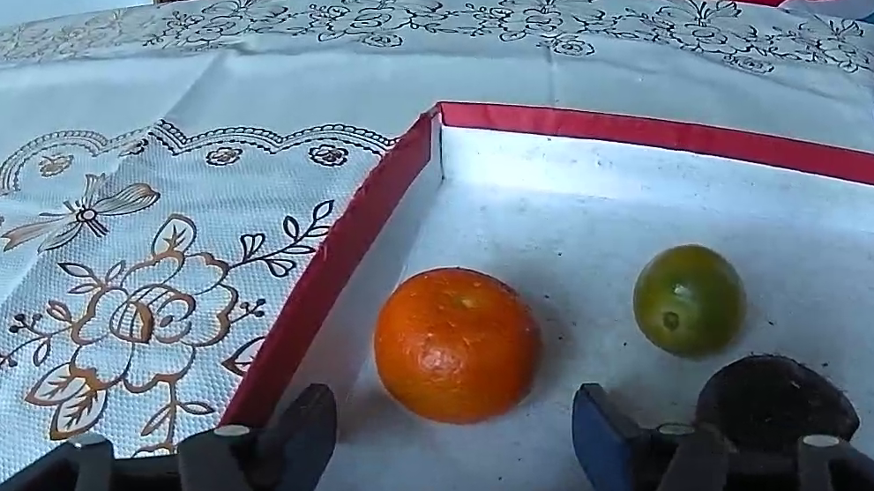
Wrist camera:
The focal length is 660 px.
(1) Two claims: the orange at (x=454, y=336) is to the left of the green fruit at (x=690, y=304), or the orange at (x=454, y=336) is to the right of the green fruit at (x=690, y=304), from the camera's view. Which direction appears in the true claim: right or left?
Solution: left
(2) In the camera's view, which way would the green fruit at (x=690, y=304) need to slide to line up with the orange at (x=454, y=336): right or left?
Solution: left
